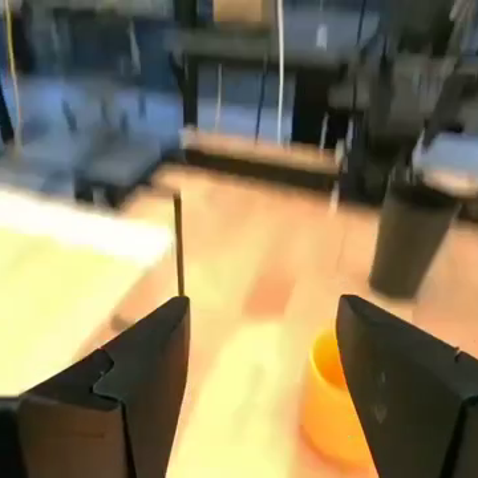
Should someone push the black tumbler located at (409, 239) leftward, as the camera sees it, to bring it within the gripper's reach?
Yes
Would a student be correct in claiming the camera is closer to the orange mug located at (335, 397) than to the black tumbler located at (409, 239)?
Yes
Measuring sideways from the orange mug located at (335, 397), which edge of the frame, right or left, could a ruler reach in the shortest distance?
Right
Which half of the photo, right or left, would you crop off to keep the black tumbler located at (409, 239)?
Left
